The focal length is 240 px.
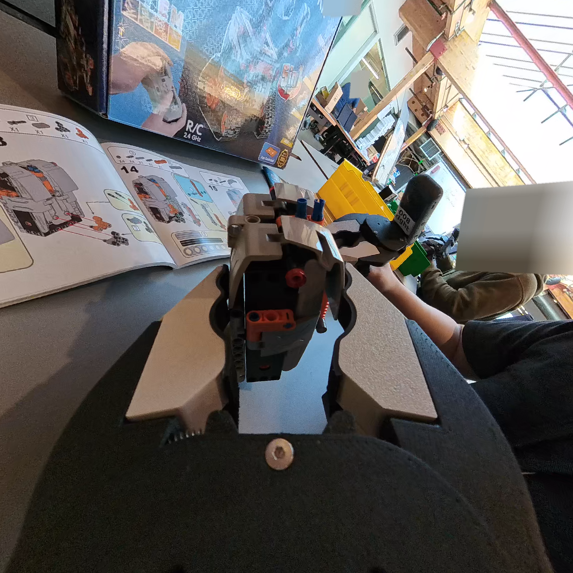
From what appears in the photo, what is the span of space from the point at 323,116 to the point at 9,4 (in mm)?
3164

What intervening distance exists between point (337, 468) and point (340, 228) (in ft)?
1.076

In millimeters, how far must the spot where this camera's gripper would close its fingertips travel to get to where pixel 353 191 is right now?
519

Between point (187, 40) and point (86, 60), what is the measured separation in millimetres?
82

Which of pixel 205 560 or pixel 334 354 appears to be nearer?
pixel 205 560

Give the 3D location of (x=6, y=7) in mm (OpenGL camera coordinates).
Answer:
(-246, 245, -211)

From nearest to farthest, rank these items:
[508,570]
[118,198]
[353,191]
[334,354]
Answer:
[508,570] → [334,354] → [118,198] → [353,191]

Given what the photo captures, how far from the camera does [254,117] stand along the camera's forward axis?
31.6 centimetres

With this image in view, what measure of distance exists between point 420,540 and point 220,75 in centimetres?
34.1

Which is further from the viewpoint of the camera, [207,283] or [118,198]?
[118,198]

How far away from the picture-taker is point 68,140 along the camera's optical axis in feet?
0.529

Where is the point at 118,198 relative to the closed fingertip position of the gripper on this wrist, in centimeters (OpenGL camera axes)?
(-11.6, 4.7, -1.4)

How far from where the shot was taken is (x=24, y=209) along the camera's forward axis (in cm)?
12.9

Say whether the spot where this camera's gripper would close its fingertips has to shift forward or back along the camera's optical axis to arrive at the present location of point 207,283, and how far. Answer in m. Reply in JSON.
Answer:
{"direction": "back", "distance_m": 0.040}

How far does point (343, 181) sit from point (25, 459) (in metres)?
0.650

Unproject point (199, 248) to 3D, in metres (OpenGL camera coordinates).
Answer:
(-0.074, 0.032, -0.206)

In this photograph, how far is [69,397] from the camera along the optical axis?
11.0 centimetres

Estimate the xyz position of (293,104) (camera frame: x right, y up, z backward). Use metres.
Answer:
(0.011, 0.277, -0.366)

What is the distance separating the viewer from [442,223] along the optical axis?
3538 millimetres

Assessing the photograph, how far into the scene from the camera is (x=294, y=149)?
2.369 feet

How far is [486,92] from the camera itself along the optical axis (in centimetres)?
486.7

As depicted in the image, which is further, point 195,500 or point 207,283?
point 207,283

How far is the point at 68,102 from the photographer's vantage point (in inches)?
7.87

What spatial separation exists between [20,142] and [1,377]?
0.446 ft

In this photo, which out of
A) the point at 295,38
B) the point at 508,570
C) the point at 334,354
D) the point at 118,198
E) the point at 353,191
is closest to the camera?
the point at 508,570

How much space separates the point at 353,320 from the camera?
0.297 ft

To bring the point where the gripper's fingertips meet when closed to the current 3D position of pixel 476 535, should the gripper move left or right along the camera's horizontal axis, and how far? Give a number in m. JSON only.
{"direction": "right", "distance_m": 0.032}
